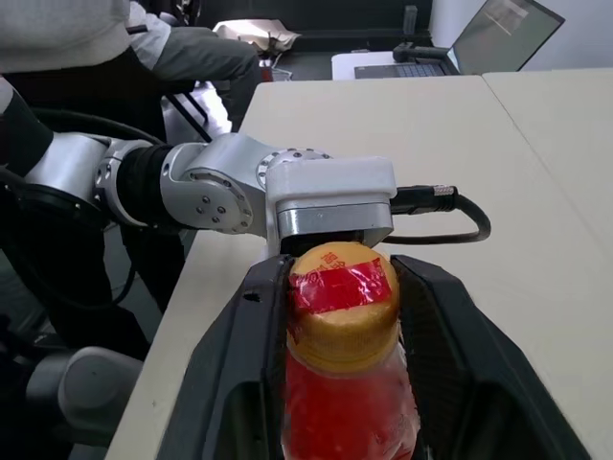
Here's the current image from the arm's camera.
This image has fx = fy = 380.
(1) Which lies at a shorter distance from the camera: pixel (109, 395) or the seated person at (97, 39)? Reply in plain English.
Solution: Pretty sure it's pixel (109, 395).
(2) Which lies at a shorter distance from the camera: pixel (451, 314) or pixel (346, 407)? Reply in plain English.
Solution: Pretty sure it's pixel (451, 314).
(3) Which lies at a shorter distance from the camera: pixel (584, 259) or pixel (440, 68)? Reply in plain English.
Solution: Pretty sure it's pixel (584, 259).
